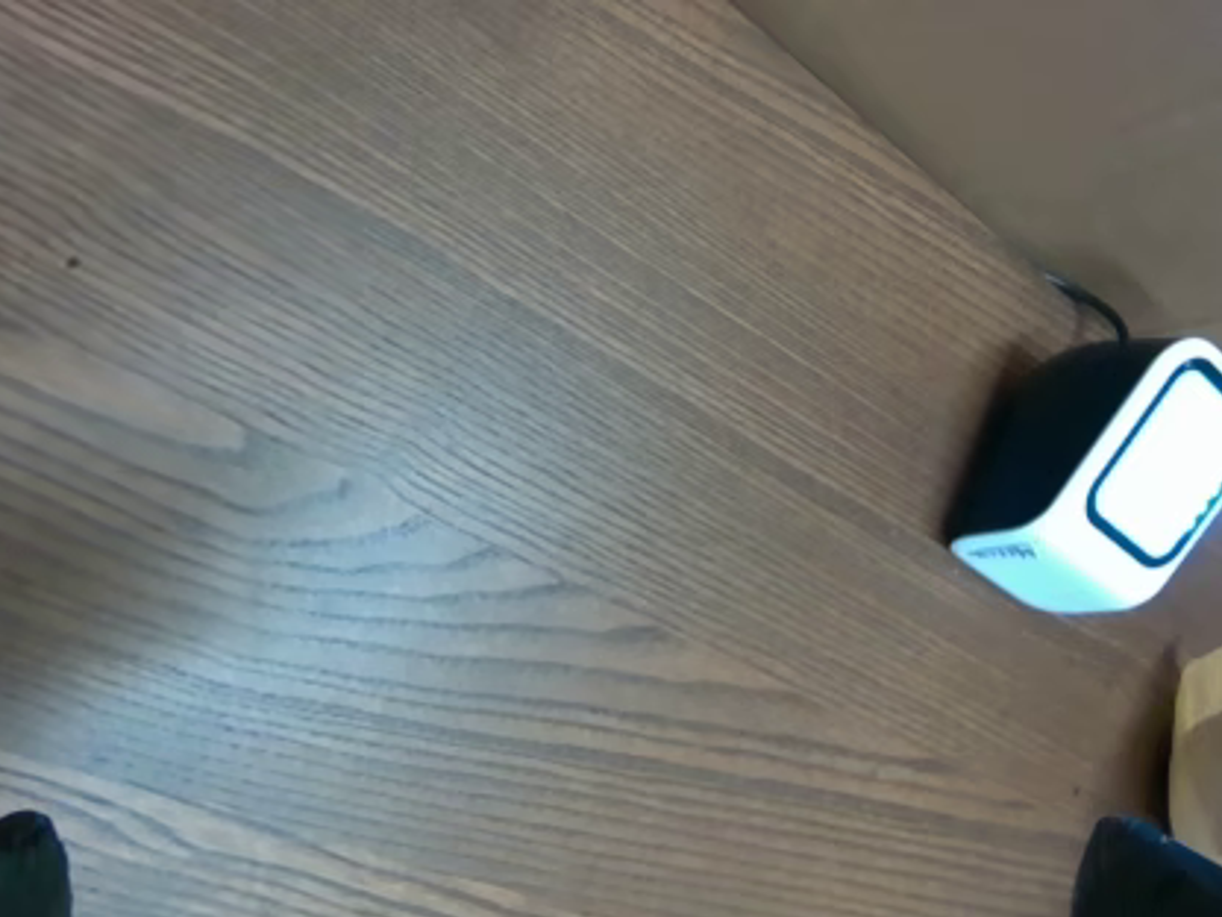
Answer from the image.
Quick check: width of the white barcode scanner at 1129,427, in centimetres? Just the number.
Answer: 10.6
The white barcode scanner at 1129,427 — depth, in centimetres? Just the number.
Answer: 41.1
